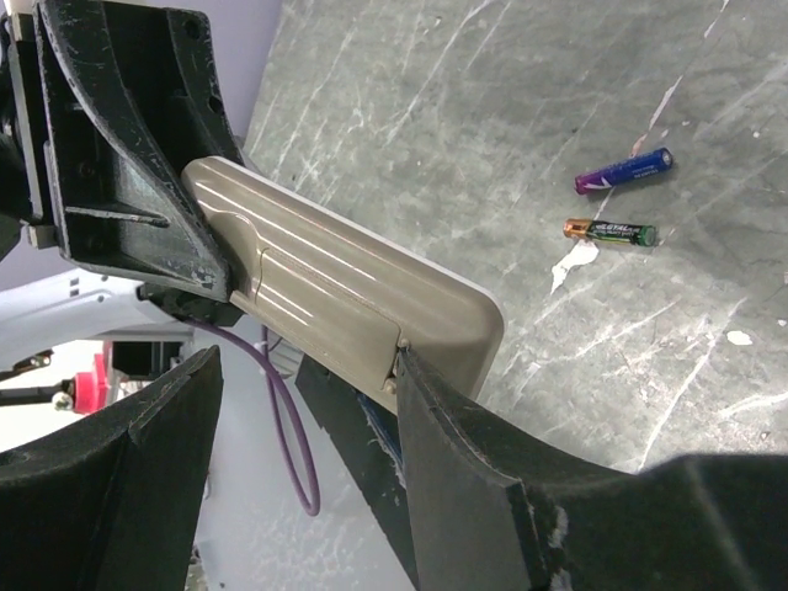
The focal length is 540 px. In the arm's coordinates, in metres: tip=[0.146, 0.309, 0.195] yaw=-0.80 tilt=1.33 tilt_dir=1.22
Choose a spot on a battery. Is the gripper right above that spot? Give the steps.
Battery: pixel (651, 163)
Spot straight below the gripper: (670, 373)
Gap right in the picture ≈ 0.010 m (as if seen from straight overhead; perspective puts the point's pixel left of the landing spot)
Gap up in the picture ≈ 0.093 m
Picture right, in the arm's axes = (cos(yaw), sin(yaw)) = (cos(-0.80), sin(-0.80)) = (0.697, -0.717)
Picture up, in the arm's axes = (-sin(yaw), cos(yaw)) = (0.717, 0.697)
Move = gap right × picture right + gap up × picture up = 0.010 × (0.697, -0.717) + 0.093 × (0.717, 0.697) = (0.074, 0.058) m
New position = tip + move = (0.146, 0.309) + (0.074, 0.058) = (0.220, 0.367) m
Distance to move = √(0.074² + 0.058²) = 0.094 m
Lined up (within 0.02 m)? 0.094 ≥ 0.02, so no
